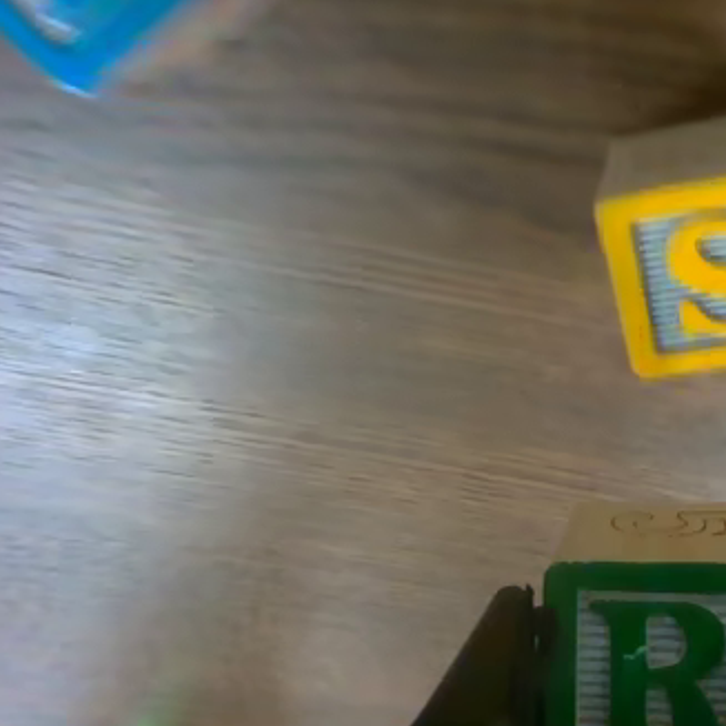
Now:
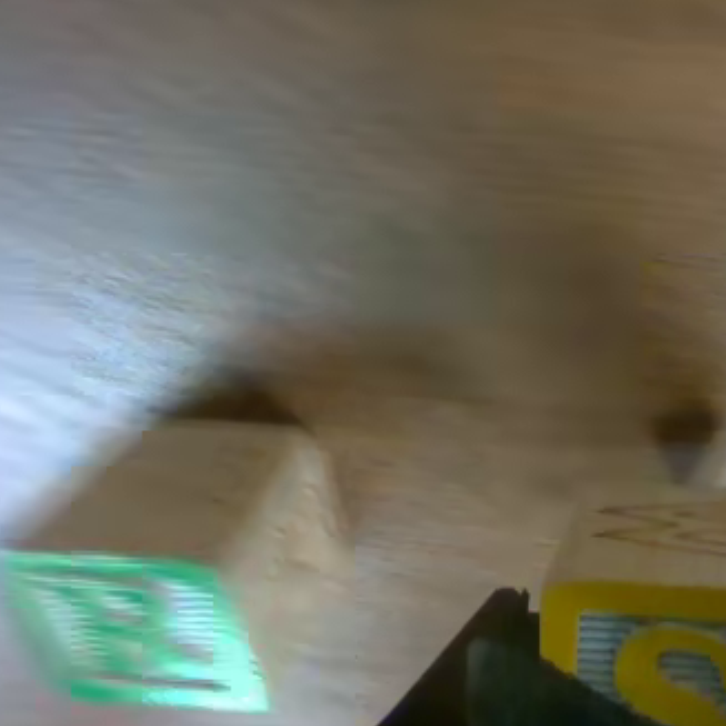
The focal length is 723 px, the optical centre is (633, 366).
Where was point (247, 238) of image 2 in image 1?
[617, 410]
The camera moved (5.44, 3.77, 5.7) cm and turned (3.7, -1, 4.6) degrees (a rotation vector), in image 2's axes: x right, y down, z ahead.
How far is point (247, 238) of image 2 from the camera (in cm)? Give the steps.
Same point in image 1: (617, 410)
Lens distortion: small
Without the rotation = (617, 410) rotated by (-3.7, 1, -4.6) degrees = (635, 458)
Disparity in x = 635 - 247 = 388 px
Pixels from centre = 635 - 633 = 2 px
Depth = (focal length · move right - pixels from centre · move ahead) / disparity = (723 · 5.44 - 2 · 5.7) / 388 = (3933.12 - 11.4) / 388 = 3921.72 / 388 = 10.1 cm
